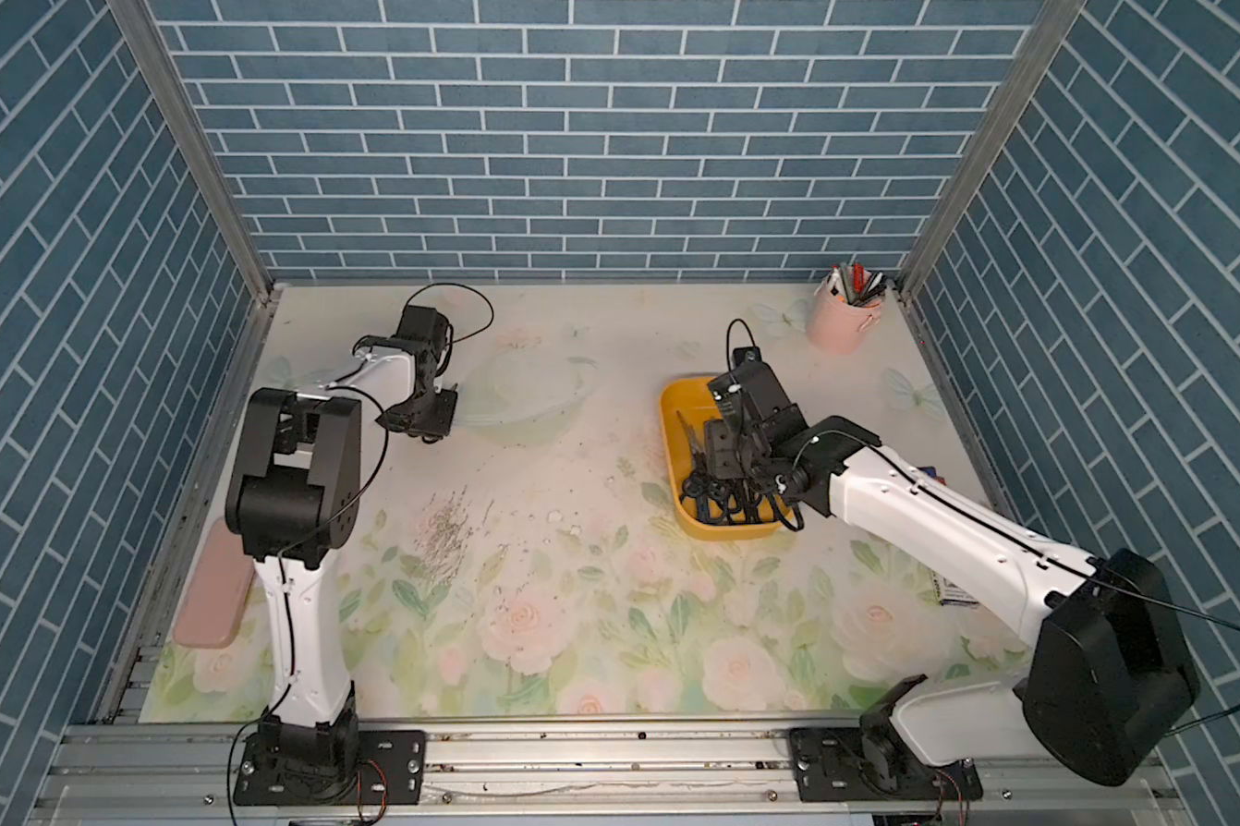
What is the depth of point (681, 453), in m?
0.96
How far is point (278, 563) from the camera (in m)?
0.56
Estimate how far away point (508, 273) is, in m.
1.25
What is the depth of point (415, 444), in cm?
102.6
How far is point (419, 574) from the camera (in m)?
0.90
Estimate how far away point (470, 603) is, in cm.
87.4
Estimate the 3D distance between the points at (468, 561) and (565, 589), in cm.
13.6
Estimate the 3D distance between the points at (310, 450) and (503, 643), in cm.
39.4
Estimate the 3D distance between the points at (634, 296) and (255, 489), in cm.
79.5
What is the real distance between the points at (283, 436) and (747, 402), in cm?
43.3
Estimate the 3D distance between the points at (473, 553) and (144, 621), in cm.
44.6
